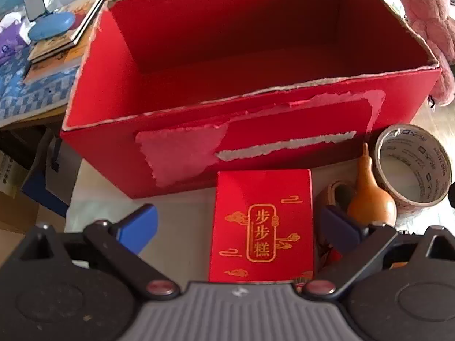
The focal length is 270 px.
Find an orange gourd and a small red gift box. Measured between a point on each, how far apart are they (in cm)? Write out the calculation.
Orange gourd: pixel (371, 198), depth: about 19.0 cm
Small red gift box: pixel (263, 227), depth: about 20.2 cm
Offset in the image plane: about 8.6 cm
Depth offset = 20.2 - 19.0 = 1.2 cm
Straight-line distance = sqrt(offset in the image plane^2 + depth offset^2) = sqrt(8.6^2 + 1.2^2) = 8.7 cm
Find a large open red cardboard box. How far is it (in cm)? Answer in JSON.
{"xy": [252, 102], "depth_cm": 16.4}
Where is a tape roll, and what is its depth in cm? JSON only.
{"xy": [413, 169], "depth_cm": 24.9}
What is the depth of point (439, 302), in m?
0.04
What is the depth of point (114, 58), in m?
0.27
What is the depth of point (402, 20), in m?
0.19
